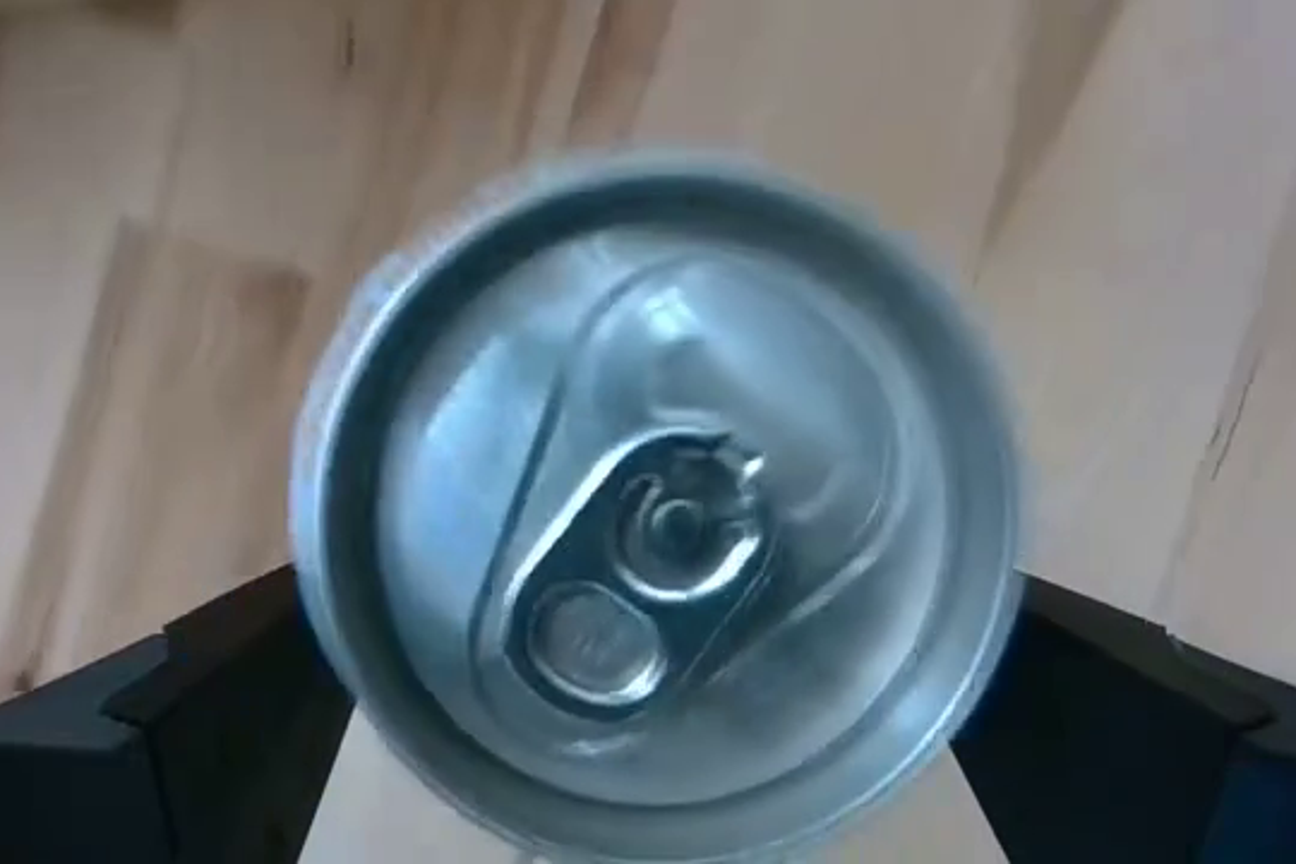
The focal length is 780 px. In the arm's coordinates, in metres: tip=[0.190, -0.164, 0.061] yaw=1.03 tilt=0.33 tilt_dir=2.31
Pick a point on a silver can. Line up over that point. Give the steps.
Silver can: pixel (654, 517)
Where the gripper would land: (648, 574)
Error right in the image: about -0.007 m
Error up in the image: about 0.013 m
Image right, in the arm's axes = (cos(yaw), sin(yaw)) = (cos(1.03), sin(1.03)) = (0.515, 0.857)
Image up, in the arm's axes = (-sin(yaw), cos(yaw)) = (-0.857, 0.515)
Move = error right * image right + error up * image up = -0.007 * (0.515, 0.857) + 0.013 * (-0.857, 0.515) = (-0.015, 0.001) m
Goal = tip + move = (0.190, -0.164) + (-0.015, 0.001) = (0.175, -0.163) m
Distance to move = sqrt((-0.015)^2 + 0.001^2) = 0.015 m
Lined up already (within 0.02 m)? 0.015 < 0.02, so yes
